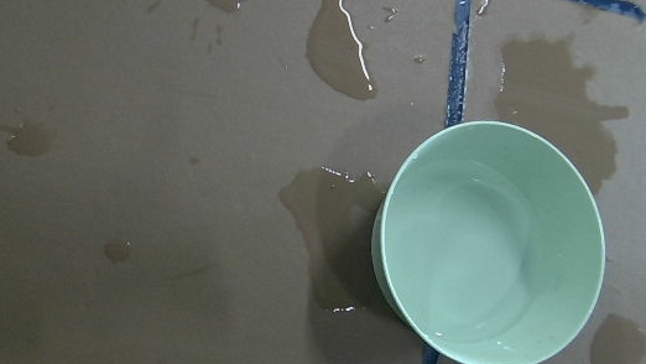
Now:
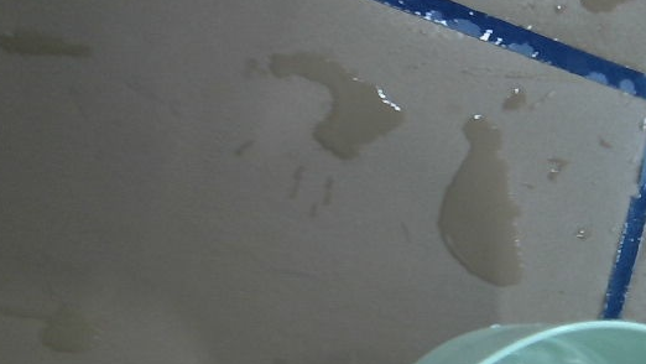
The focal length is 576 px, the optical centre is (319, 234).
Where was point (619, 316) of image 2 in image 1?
[462, 121]
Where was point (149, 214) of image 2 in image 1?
[87, 54]
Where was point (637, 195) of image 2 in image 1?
[457, 31]
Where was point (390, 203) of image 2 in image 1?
[267, 42]
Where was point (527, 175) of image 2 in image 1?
[368, 20]
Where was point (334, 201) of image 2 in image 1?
[224, 41]
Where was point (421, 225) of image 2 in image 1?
[293, 57]
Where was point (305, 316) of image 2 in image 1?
[212, 125]
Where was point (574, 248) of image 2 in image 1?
[416, 71]
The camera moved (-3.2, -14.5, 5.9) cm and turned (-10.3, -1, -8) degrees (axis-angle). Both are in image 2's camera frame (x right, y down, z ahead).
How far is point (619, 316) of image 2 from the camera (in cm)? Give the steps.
Match in image 1: (462, 121)
Lens distortion: small
With the camera's turn undone = (462, 121) rotated by (10.3, 1, 8) degrees = (503, 31)
Parallax in y = 31 - 316 = -285 px
Pixels from centre = 31 - 234 = -203 px
Depth = (focal length · move down - pixels from centre · move ahead) / parallax = (576 · (-14.5) - (-203) · 5.9) / (-285) = (-8352 - (-1197.7)) / (-285) = -7154.3 / (-285) = 25.1 cm
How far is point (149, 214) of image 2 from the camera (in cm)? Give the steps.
Match in image 1: (87, 54)
Lens distortion: small
With the camera's turn undone = (87, 54) rotated by (10.3, 1, 8) degrees = (117, -99)
Parallax in y = -99 - 214 = -313 px
Pixels from centre = -99 - 234 = -333 px
Depth = (focal length · move down - pixels from centre · move ahead) / parallax = (576 · (-14.5) - (-333) · 5.9) / (-313) = (-8352 - (-1964.7)) / (-313) = -6387.3 / (-313) = 20.4 cm
